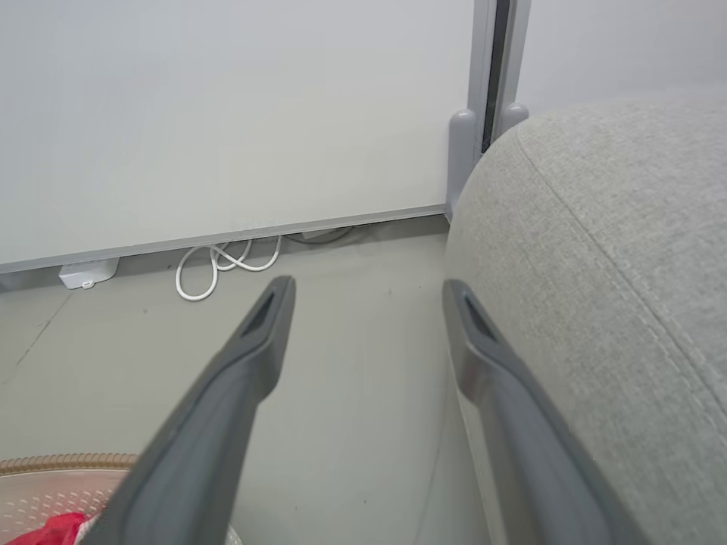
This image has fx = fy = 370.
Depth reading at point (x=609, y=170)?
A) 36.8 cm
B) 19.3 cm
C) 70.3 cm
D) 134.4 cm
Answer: B
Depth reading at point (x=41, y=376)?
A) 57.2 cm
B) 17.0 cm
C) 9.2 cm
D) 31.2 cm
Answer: A
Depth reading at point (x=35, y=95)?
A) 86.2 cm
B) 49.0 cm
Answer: B
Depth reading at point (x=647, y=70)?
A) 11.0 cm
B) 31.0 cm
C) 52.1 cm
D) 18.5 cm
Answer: C
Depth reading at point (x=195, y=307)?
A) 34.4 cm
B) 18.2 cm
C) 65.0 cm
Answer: C
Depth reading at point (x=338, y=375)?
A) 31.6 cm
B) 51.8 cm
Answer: B
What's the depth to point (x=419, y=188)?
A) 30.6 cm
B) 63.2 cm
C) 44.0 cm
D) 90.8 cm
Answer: B
